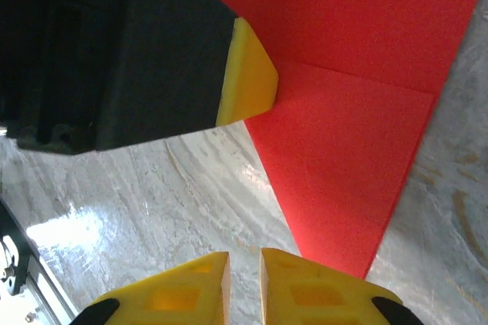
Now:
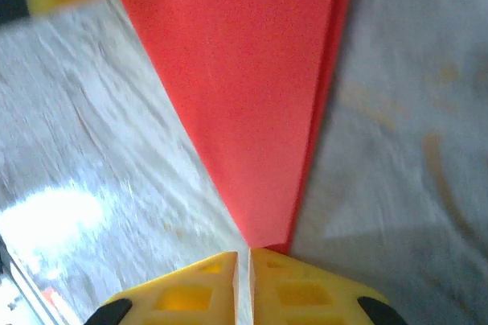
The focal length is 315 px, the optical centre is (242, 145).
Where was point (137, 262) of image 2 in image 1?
hidden
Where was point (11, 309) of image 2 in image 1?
[30, 320]
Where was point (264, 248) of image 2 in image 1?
moved
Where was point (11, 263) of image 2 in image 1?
[40, 273]
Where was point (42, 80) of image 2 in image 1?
hidden
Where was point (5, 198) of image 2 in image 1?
[54, 210]
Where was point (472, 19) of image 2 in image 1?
[482, 132]
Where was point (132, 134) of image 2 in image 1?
[221, 170]
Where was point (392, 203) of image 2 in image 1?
[428, 233]
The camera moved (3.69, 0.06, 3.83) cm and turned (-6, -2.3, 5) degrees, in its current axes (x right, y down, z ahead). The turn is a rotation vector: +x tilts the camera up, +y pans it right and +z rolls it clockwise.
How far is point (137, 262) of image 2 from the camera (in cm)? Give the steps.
Same point in image 1: hidden, so can't triangulate
Estimated depth ≈ 13.8 cm
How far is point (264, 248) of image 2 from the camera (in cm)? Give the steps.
Same point in image 1: it moved, so can't triangulate
Estimated depth ≈ 8.9 cm
